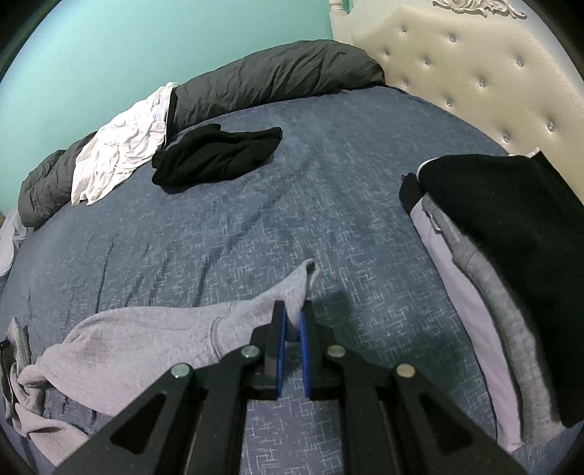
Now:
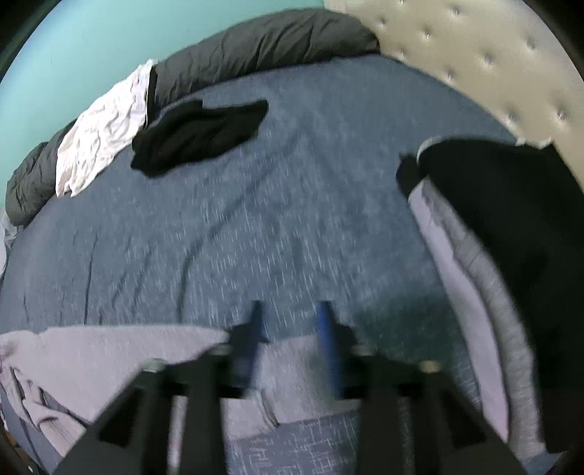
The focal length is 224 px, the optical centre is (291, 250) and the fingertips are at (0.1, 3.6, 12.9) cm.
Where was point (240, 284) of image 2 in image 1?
[255, 289]
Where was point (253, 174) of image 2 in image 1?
[269, 193]
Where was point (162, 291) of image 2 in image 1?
[179, 294]
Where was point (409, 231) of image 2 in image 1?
[412, 242]
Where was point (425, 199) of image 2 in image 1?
[425, 212]
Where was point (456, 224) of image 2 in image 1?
[453, 230]
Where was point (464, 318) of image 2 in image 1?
[466, 315]
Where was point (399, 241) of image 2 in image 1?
[403, 250]
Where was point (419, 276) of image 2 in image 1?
[422, 280]
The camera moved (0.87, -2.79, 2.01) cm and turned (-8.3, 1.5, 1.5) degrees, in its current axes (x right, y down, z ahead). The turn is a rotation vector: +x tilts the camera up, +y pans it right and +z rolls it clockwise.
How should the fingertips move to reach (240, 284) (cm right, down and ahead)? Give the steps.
In image 1: (255, 289)
Lens distortion: small
Corrected for the turn = (255, 289) rotated by (8.3, -1.5, -1.5) degrees = (250, 257)
Disparity in y = 257 - 284 = -27 px
Pixels from centre = 257 - 250 = 7 px
Depth = (focal length * move down - pixels from centre * move ahead) / disparity = (224 * (-2.79) - 7 * 2.01) / (-27) = (-624.96 - 14.07) / (-27) = -639.03 / (-27) = 23.7 cm
Right of the camera = (x - centre x) * depth / focal length = (240 - 291) * 23.7 / 224 = -5.4 cm
Down from the camera = (y - centre y) * depth / focal length = (284 - 250) * 23.7 / 224 = 3.6 cm
Offset = (right, down, depth) - fingertips = (-5.4, 3.6, 23.7) - (0.1, 3.6, 12.9) = (-5.5, 0.0, 10.8) cm
Between the fingers? no
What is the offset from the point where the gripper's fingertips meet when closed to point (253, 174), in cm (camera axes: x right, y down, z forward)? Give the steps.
In image 1: (269, 193)
Lens distortion: too large to triangulate
Depth ≈ 31.4 cm
Right of the camera ≈ -5.6 cm
Down from the camera ≈ -11.2 cm
Offset = (right, down, depth) - fingertips = (-5.6, -11.2, 31.4) - (0.1, 3.6, 12.9) = (-5.7, -14.8, 18.5) cm
Between the fingers? no
